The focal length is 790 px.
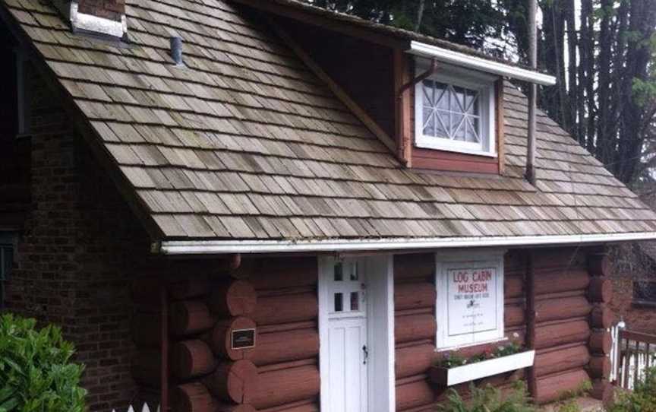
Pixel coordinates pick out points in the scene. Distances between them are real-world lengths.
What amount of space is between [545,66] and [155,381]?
17.2 meters

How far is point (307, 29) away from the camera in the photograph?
10.3 metres

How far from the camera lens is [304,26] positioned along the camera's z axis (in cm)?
1031

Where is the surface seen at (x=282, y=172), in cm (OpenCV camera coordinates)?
(-44, -33, 765)

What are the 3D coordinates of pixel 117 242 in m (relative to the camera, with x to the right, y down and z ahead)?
(-1.99, 0.34, 7.45)

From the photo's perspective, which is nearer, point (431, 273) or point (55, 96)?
point (55, 96)

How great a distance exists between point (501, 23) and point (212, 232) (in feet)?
52.6

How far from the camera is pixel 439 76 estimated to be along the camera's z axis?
32.8ft

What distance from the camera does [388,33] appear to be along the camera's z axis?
9.16 metres

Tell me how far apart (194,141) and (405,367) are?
12.0 feet

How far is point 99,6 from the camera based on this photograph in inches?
304

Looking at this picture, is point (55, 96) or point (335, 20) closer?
point (55, 96)

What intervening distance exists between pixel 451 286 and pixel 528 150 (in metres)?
2.68

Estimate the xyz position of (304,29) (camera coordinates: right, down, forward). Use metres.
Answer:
(-0.31, -2.31, 10.34)

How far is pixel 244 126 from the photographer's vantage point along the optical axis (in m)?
8.00

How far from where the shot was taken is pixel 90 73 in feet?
23.0

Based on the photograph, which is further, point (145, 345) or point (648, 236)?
point (648, 236)

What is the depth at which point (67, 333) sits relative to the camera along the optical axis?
7.13 metres

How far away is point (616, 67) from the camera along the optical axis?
20875 millimetres

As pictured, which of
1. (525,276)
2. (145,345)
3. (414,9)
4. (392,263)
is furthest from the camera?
(414,9)

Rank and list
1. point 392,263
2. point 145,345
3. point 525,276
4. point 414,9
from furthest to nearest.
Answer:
point 414,9 → point 525,276 → point 392,263 → point 145,345

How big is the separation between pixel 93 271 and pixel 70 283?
0.76 feet

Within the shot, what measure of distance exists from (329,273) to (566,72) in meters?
15.2
